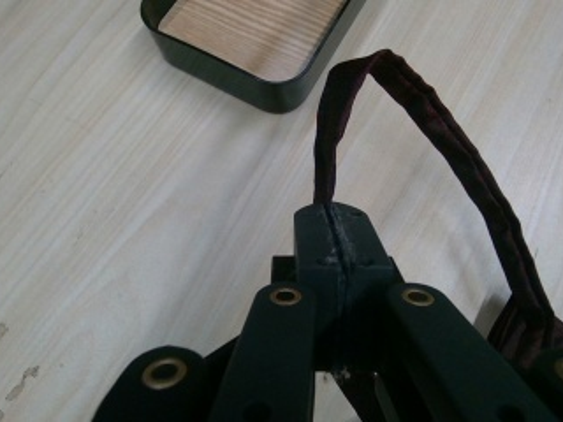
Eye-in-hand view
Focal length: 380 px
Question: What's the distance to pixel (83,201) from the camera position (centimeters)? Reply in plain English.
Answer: Seen from the camera, pixel (83,201) lies at a depth of 20.7 centimeters.

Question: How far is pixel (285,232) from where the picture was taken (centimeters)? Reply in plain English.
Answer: Pixel (285,232) lies at roughly 20.0 centimeters from the camera.

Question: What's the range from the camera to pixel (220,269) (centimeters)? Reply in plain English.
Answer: The range from the camera to pixel (220,269) is 19.6 centimeters.

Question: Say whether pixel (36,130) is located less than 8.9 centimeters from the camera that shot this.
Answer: nope

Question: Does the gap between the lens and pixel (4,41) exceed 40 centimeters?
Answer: nope

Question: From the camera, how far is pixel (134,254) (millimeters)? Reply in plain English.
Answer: The distance between the lens and pixel (134,254) is 198 millimeters.

